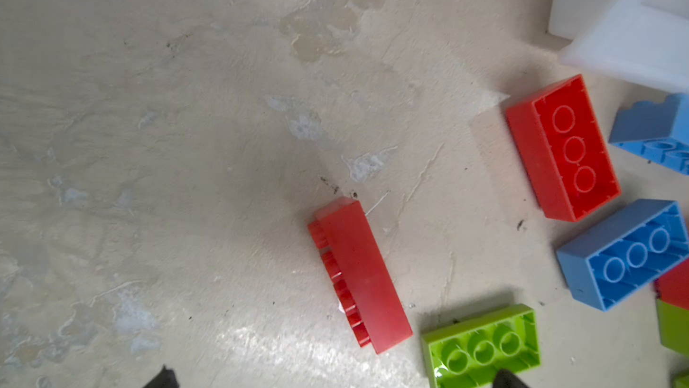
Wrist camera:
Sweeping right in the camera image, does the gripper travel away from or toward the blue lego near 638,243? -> Toward
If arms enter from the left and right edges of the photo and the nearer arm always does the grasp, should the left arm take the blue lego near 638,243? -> No
